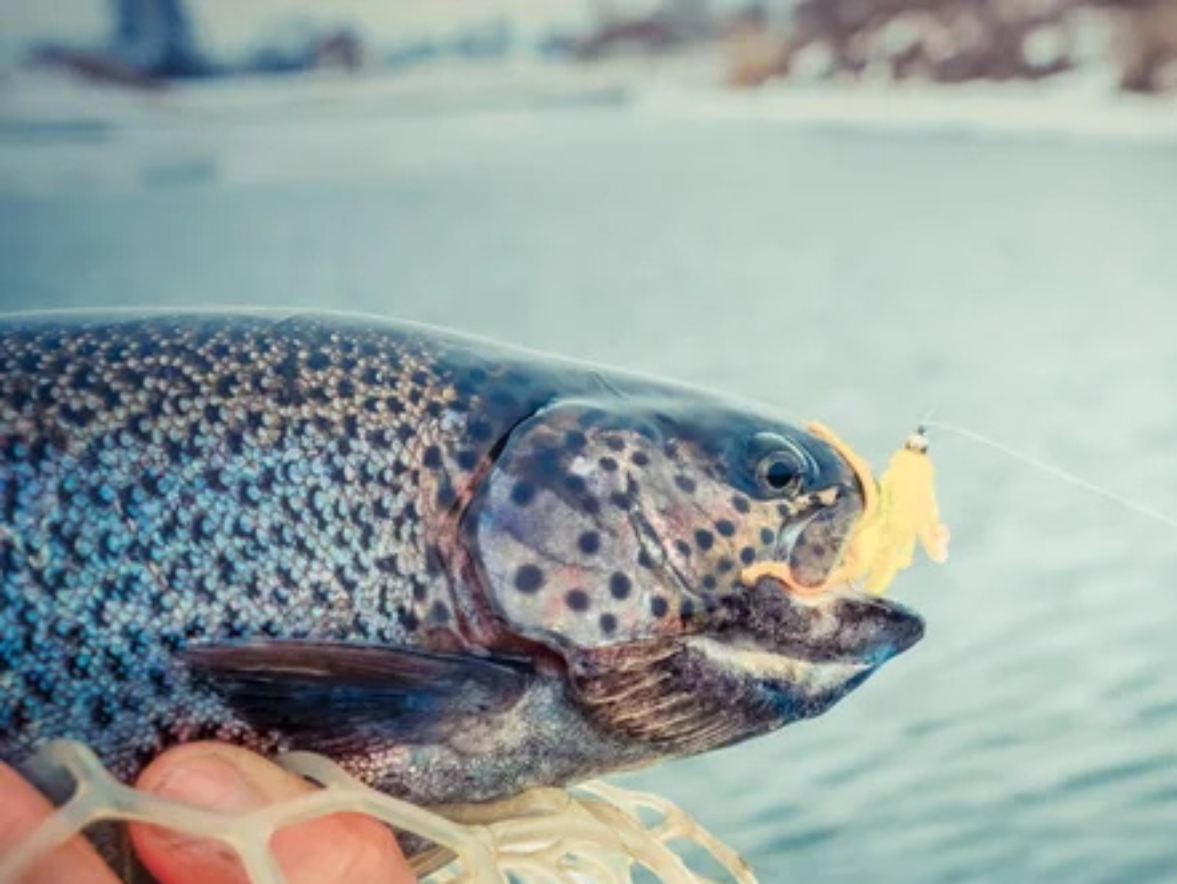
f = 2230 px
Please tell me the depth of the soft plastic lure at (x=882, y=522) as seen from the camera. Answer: 15.2 in.
